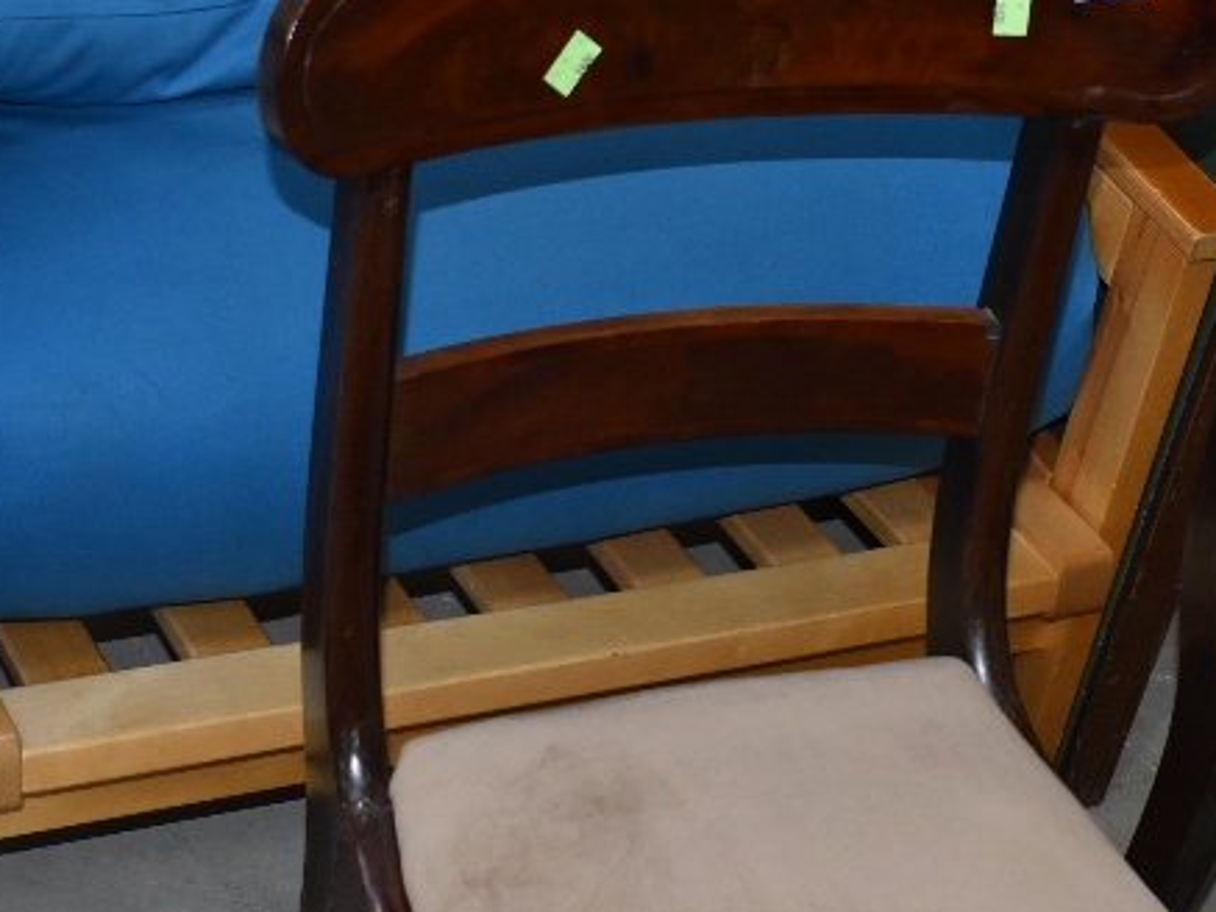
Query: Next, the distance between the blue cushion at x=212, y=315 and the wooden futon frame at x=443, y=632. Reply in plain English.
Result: I'd say 0.24m.
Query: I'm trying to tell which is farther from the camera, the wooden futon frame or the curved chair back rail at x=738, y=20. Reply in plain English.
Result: The wooden futon frame is more distant.
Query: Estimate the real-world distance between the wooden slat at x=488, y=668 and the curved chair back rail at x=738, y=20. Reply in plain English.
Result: Approximately 0.54m.
